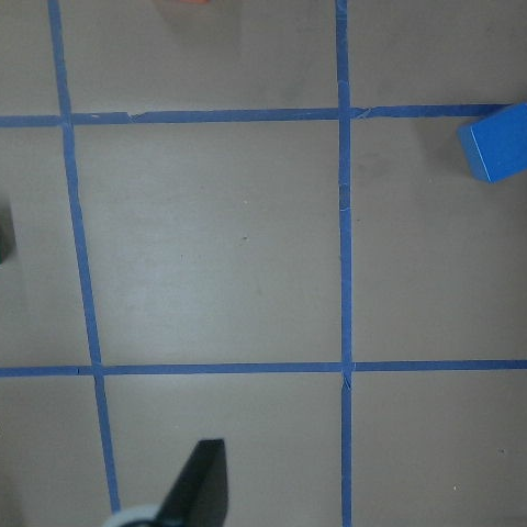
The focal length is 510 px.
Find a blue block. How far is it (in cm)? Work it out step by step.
Location: (503, 145)
Edges: (491, 115), (514, 174)
Apparent size = sqrt((514 - 491)^2 + (174 - 115)^2) = 63 px
Real size: about 5.0 cm
Depth = focal length * real size / apparent size = 510 * 5.0 / 63 = 40.5 cm
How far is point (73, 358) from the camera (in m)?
0.503
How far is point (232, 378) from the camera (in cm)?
50.7
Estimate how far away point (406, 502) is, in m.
0.538
